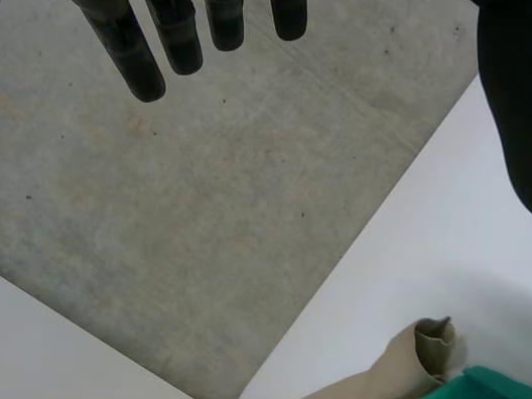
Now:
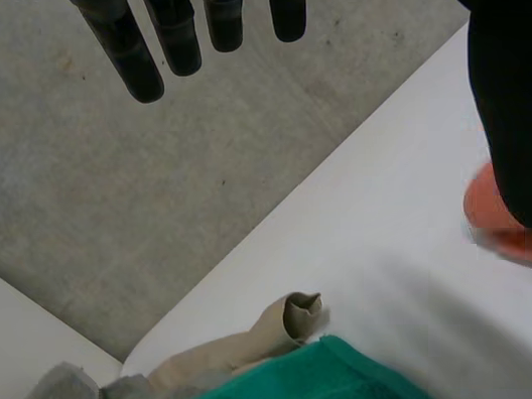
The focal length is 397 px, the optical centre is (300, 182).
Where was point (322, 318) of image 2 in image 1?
[459, 347]
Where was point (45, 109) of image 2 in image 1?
[123, 169]
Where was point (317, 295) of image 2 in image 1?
[447, 319]
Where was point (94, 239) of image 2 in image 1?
[183, 291]
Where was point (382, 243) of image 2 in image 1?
[508, 248]
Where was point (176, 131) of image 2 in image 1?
[248, 169]
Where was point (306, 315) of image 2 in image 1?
[441, 345]
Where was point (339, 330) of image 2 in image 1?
[482, 360]
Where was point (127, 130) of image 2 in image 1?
[201, 177]
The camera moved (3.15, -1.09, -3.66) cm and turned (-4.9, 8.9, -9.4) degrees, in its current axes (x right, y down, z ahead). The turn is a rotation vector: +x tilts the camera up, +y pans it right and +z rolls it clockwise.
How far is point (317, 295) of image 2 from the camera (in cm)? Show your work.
Same point in image 1: (447, 319)
Lens distortion: small
With the camera's turn undone = (447, 319) rotated by (4.9, -8.9, 9.4) degrees = (358, 293)
Disparity in x = 358 − 317 = 41 px
Pixels from centre = 358 − 300 = 58 px
Depth = (focal length × move right − pixels from centre × move ahead) / disparity = (397 × 3.15 − 58 × (-3.66)) / 41 = (1250.55 − (-212.28)) / 41 = 1462.83 / 41 = 35.7 cm
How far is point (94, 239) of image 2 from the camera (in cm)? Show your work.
Same point in image 1: (183, 291)
Lens distortion: small
With the camera's turn undone = (183, 291) rotated by (4.9, -8.9, 9.4) degrees = (101, 235)
Disparity in x = 101 − 94 = 7 px, too small to triangulate
Estimated depth ≈ 66.5 cm
